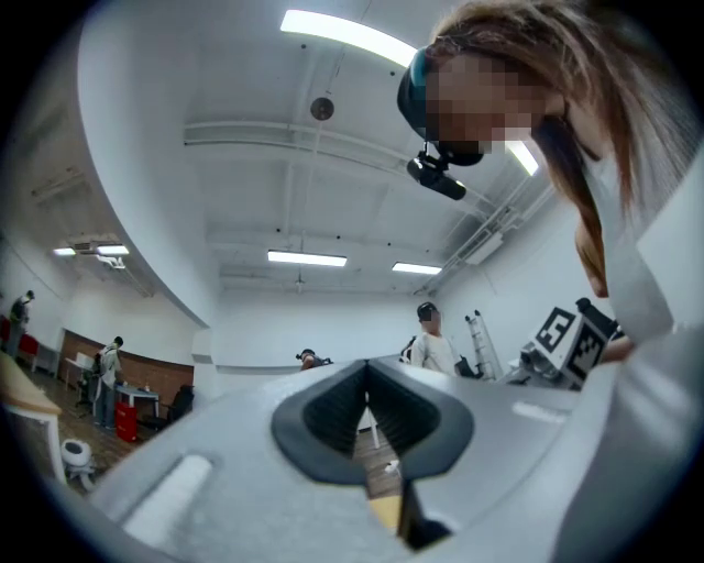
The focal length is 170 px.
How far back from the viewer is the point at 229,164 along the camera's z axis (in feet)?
4.812

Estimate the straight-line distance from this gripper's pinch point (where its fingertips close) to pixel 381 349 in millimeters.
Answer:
3405

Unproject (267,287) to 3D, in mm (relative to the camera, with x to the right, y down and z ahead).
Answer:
(-1746, 162, 3037)

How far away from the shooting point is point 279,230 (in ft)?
8.042

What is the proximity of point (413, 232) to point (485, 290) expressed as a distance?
221.8 centimetres

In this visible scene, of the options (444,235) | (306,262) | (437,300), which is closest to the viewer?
(306,262)

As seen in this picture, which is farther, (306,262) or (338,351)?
(338,351)

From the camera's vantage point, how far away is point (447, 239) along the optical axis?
327.3cm

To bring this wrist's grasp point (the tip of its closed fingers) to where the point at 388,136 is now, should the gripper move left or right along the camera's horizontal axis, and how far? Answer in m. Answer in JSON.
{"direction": "right", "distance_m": 0.381}

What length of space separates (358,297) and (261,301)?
2.014 metres

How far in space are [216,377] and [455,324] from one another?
521.2 cm

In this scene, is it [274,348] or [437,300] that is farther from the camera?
[437,300]

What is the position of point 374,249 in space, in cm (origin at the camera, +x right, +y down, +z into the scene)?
(34.0, -57.2, 307.2)

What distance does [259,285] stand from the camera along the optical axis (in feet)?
9.659

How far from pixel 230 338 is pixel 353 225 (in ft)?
9.301

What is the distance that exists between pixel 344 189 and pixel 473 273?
3.505m

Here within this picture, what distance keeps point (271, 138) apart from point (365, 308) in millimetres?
3337

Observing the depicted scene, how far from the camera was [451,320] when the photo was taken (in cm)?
402.6

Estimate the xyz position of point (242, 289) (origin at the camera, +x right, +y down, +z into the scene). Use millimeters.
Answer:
(-2216, 203, 2854)

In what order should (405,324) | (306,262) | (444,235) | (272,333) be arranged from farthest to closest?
(405,324), (444,235), (272,333), (306,262)

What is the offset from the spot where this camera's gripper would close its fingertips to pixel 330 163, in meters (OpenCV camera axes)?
(-0.306, -1.393, 1.559)

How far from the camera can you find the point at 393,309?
3.848 meters

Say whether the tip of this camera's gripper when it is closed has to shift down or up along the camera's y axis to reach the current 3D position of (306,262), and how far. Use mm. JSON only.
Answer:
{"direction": "up", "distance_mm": 300}

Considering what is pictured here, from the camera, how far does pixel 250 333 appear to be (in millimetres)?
2496

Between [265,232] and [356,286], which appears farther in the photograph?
[356,286]

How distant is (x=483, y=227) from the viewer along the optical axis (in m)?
2.539

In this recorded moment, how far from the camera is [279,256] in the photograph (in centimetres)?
212.3
